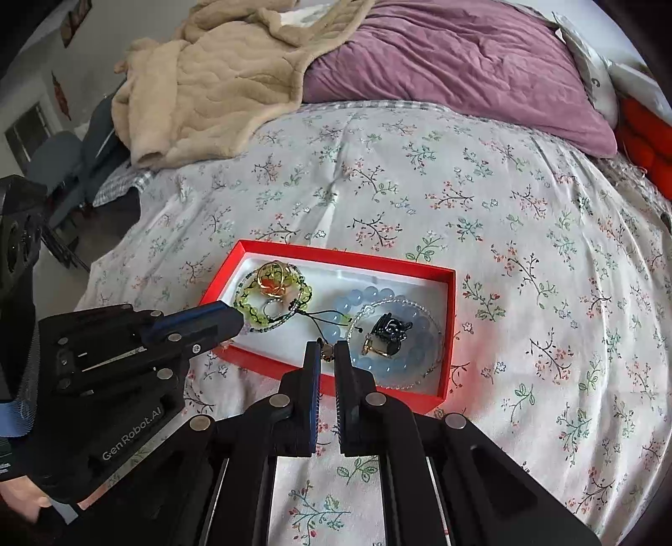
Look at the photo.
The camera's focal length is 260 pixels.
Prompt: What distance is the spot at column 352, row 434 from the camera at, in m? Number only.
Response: 0.064

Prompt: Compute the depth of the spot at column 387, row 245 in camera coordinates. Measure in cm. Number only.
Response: 25.3

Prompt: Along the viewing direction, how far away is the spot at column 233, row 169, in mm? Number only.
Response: 393

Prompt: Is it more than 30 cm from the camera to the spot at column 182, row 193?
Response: Yes

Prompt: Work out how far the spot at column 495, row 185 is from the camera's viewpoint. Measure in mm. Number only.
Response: 263

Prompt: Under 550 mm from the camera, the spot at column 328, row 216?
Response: Yes

